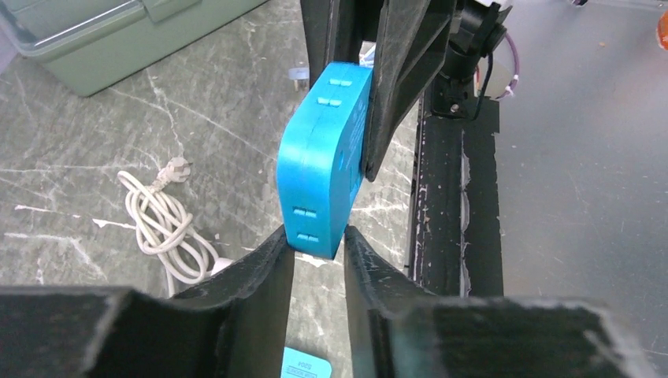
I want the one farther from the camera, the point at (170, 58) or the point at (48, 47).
point at (170, 58)

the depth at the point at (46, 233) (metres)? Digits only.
0.457

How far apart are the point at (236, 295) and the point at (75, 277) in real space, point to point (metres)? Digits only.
0.484

